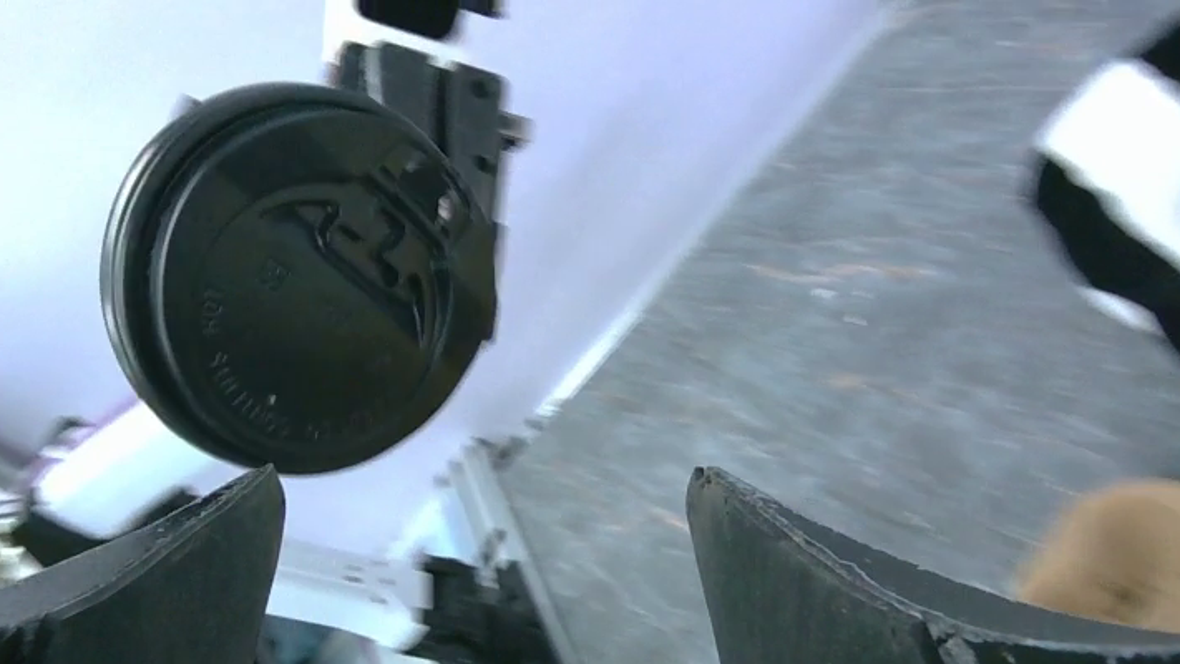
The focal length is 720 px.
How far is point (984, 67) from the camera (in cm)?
60.2
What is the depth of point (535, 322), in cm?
87.8
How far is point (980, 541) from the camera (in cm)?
44.7
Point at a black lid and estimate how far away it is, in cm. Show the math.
Location: (301, 239)
Edges: (154, 139), (430, 414)
Size in pixels = sqrt((430 - 154)**2 + (414 - 139)**2) = 390 px
Actual size ~ 8.7 cm
Depth = focal length * actual size / size in pixels = 720 * 8.7 / 390 = 16.1 cm
